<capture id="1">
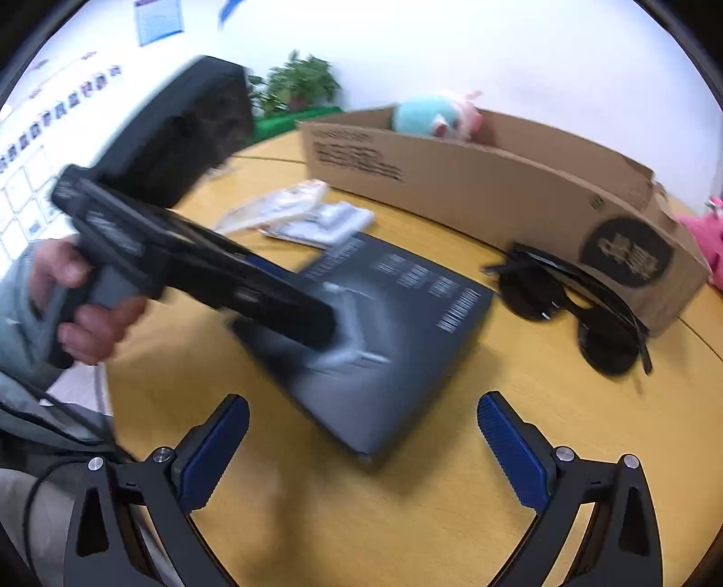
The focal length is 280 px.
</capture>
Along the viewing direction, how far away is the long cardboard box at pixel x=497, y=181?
16.7 cm
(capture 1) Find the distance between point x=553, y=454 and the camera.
6.3 cm
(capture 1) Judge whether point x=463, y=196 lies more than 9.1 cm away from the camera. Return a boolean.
True
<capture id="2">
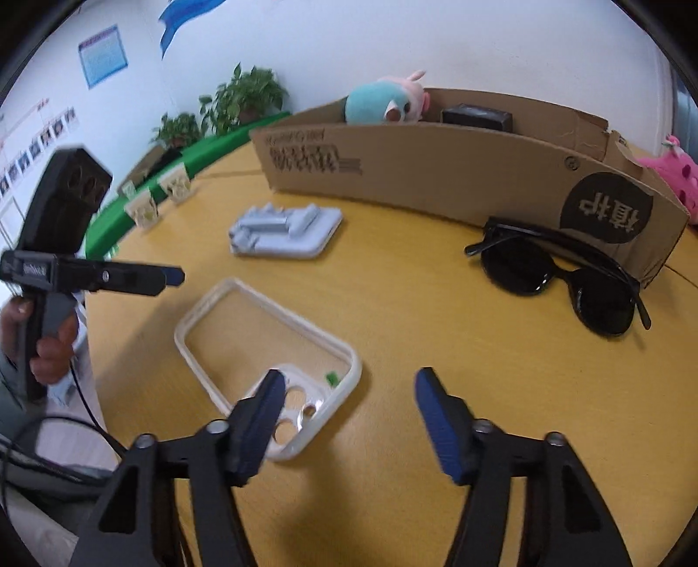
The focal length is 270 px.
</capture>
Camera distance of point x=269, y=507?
9.9 cm
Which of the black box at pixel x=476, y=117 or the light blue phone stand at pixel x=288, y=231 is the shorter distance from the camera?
The light blue phone stand
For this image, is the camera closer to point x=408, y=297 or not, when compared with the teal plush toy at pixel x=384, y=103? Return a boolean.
True
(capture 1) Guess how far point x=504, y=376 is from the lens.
14.1 cm
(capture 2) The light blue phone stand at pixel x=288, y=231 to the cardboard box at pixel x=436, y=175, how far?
13.0 cm
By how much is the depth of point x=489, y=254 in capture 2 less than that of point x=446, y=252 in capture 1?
5.2 cm
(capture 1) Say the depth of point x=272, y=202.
26.1 cm
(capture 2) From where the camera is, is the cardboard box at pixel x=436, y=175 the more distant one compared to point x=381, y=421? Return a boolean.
True
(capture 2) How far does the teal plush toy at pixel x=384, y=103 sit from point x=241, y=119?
116.2 cm
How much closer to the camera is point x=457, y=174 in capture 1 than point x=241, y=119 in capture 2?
85.6 cm
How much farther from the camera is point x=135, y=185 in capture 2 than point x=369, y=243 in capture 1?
84.3 cm
